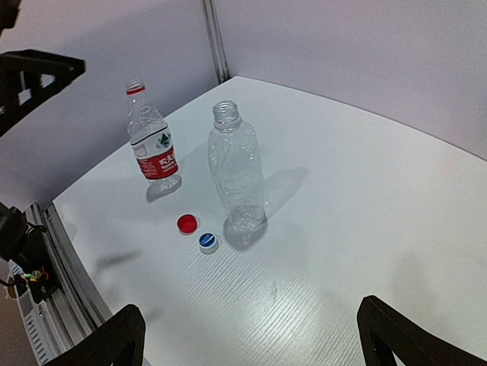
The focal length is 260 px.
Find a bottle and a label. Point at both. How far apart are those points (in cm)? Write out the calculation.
Bottle: pixel (233, 156), depth ≈ 31.2 cm
Label: pixel (154, 150), depth ≈ 44.6 cm
Offset across the image ≈ 14.5 cm
Depth offset = 44.6 − 31.2 = 13.4 cm
Distance = √(offset across the image² + depth offset²) = √(14.5² + 13.4²) = 19.7 cm
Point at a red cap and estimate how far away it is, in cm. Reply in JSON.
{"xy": [186, 223], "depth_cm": 43.3}
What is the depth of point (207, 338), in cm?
29.7
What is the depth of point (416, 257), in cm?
30.6
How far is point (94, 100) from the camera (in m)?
0.582
